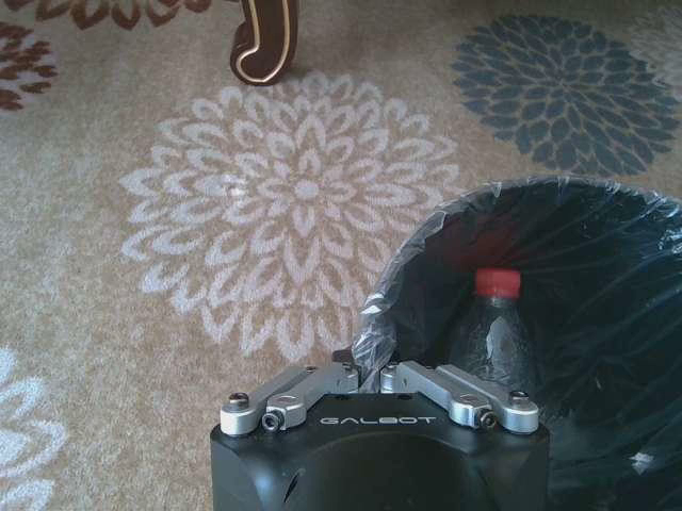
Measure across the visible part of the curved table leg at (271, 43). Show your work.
True size ~ 8.9 cm
Opposite edges: (234, 43), (296, 43)
Apparent size = 296 - 234 = 62 px
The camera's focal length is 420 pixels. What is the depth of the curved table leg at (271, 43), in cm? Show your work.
Depth = focal length * true size / apparent size = 420 * 8.9 / 62 = 60.3 cm
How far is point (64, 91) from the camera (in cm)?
58.3
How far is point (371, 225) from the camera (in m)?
0.532
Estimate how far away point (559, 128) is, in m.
0.642
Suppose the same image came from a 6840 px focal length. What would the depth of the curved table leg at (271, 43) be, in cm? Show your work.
Depth = focal length * true size / apparent size = 6840 * 8.9 / 62 = 981.9 cm
